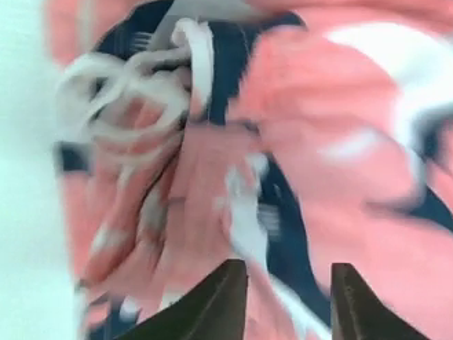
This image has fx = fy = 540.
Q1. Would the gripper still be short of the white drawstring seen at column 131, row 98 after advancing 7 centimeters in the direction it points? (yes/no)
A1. Yes.

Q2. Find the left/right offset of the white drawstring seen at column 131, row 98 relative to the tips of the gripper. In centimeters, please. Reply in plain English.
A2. Should be 6.8 centimeters left.

